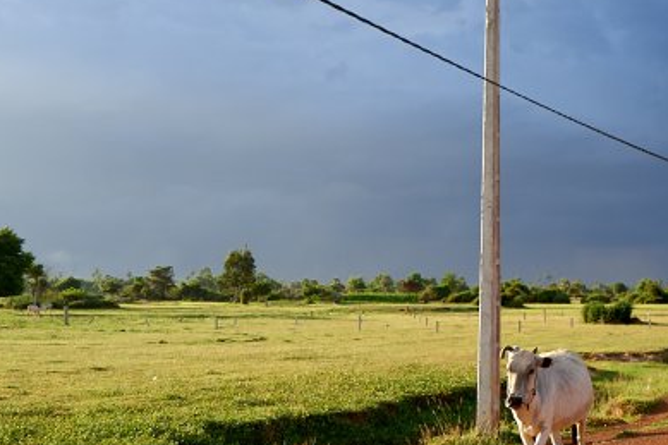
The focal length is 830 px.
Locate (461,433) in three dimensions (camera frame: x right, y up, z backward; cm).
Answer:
(253, -421, -1604)

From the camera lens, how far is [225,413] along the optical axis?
65.2 feet

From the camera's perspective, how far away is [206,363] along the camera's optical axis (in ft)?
110

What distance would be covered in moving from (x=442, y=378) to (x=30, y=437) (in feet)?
45.8

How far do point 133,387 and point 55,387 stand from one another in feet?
7.50

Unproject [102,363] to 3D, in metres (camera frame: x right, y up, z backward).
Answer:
(-8.97, -5.64, -33.67)

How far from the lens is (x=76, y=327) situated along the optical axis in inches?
2495

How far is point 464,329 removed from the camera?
6384 centimetres

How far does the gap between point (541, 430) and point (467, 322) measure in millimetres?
67437

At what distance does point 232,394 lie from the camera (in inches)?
914

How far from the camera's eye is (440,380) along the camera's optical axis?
26822mm

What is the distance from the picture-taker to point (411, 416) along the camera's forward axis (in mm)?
22243

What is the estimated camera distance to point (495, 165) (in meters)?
16.6

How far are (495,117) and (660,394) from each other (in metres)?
9.76

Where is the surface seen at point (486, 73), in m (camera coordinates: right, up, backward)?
(3.18, 3.02, -17.16)

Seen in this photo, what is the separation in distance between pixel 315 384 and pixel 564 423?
611 inches

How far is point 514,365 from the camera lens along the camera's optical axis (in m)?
9.91
